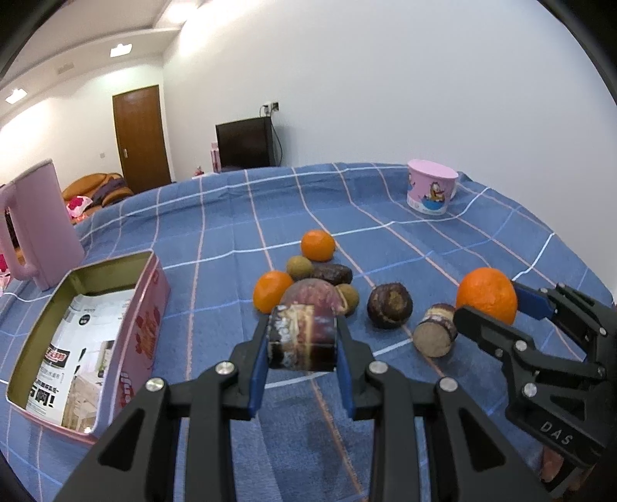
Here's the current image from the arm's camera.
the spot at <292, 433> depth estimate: 11.6 centimetres
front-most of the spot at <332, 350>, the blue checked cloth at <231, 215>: The spot at <332, 350>
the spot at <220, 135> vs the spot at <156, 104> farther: The spot at <156, 104>
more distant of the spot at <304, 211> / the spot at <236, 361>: The spot at <304, 211>
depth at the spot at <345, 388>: 7.5 centimetres
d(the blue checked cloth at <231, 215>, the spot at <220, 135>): 189.7 centimetres
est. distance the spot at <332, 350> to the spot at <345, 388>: 2.4 centimetres
